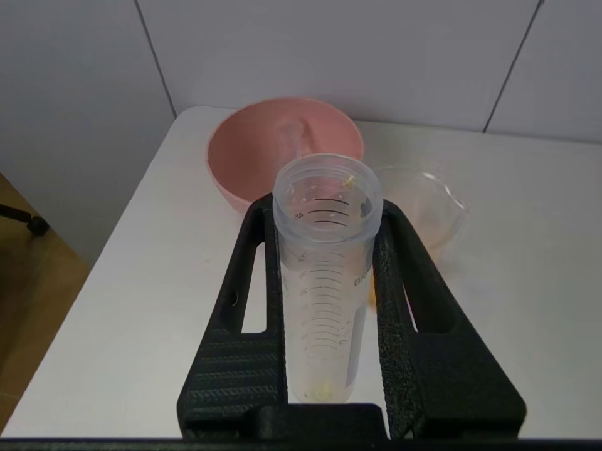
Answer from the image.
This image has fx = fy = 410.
[request] How far away from the viewer does point (105,419) sit?
[reply] about 12.7 inches
[request] How far away from the viewer does point (232,427) sit?
[reply] about 2.6 inches
[request] How far away from the viewer does point (549,336) sit?
[reply] about 13.8 inches
[request] How far away from the viewer does point (291,116) sit?
[reply] about 17.0 inches
[request] How far away from the viewer does point (560,307) sit?
[reply] about 14.3 inches
